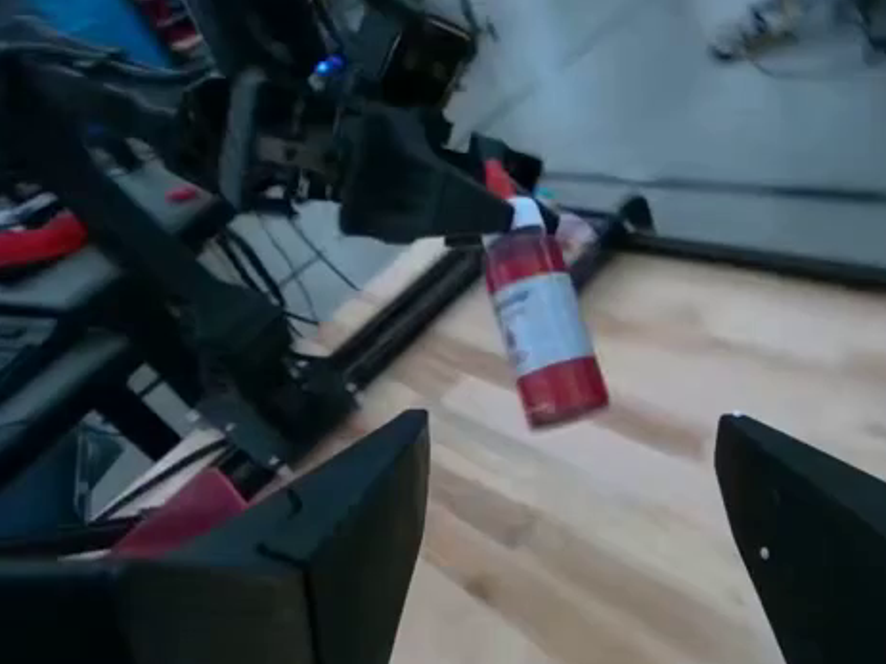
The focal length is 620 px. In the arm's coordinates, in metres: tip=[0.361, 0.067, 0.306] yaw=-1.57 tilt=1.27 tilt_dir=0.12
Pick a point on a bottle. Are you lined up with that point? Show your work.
Bottle: at (546, 330)
Where the gripper would land if lowered straight down: below the image
Gap right in the image ≈ -0.028 m
Gap up in the image ≈ 0.128 m
Image right, in the arm's axes = (cos(yaw), sin(yaw)) = (cos(-1.57), sin(-1.57)) = (0.001, -1.000)
Image up, in the arm's axes = (-sin(yaw), cos(yaw)) = (1.000, 0.001)
Move = gap right · image right + gap up · image up = -0.028 · (0.001, -1.000) + 0.128 · (1.000, 0.001) = (0.128, 0.028) m
Goal = tip + move = (0.361, 0.067) + (0.128, 0.028) = (0.489, 0.095) m
Distance to move = √(0.128² + 0.028²) = 0.131 m
Lined up (within 0.02 m)? 0.131 ≥ 0.02, so no
